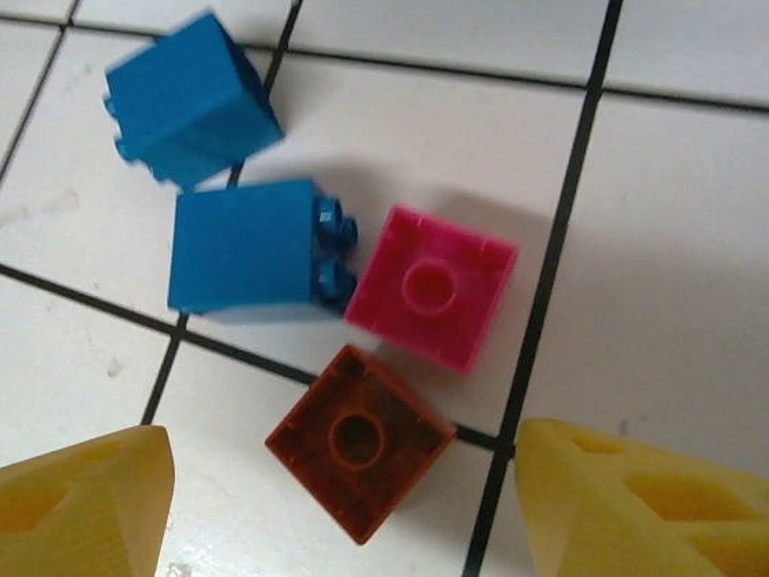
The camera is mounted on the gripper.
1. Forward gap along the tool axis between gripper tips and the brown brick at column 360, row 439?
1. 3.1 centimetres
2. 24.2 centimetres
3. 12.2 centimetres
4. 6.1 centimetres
1
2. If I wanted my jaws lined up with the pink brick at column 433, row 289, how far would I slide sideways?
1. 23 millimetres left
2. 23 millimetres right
2
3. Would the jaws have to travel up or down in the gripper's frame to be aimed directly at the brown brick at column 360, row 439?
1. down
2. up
1
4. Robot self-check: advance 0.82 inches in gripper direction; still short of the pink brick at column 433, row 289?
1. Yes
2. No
1
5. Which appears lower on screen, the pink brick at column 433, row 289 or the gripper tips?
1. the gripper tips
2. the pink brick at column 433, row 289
1
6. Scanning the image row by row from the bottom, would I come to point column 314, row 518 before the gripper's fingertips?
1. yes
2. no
1
